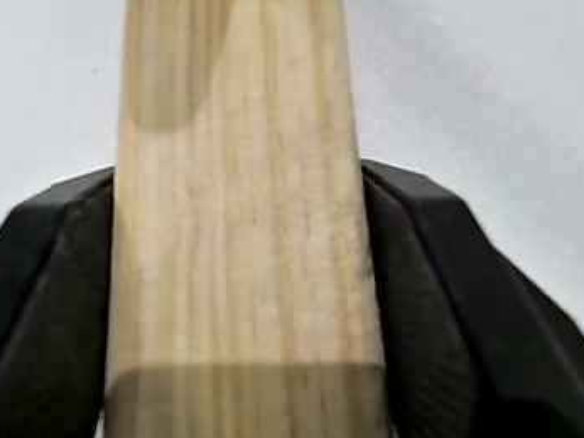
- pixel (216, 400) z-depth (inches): 3.0
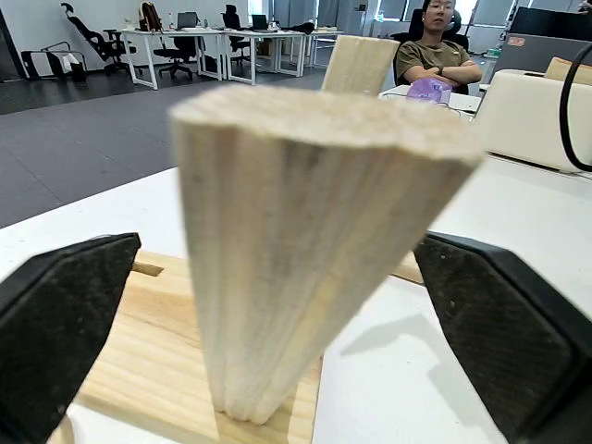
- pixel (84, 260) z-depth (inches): 2.8
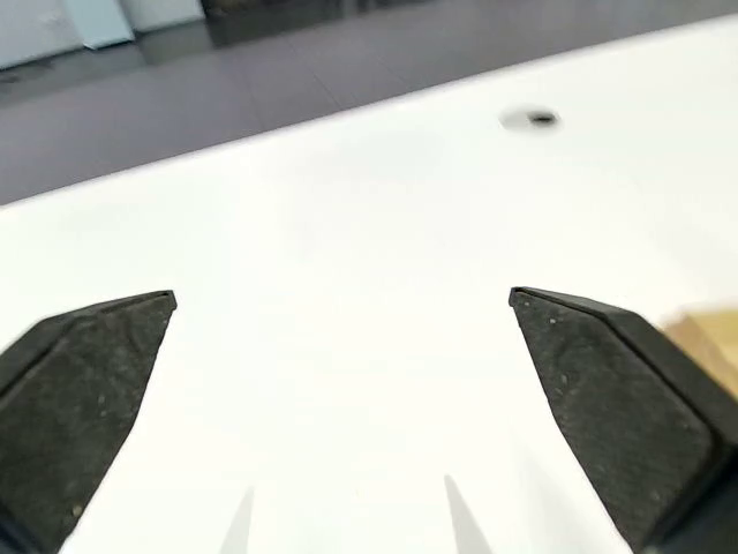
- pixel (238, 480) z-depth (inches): 6.8
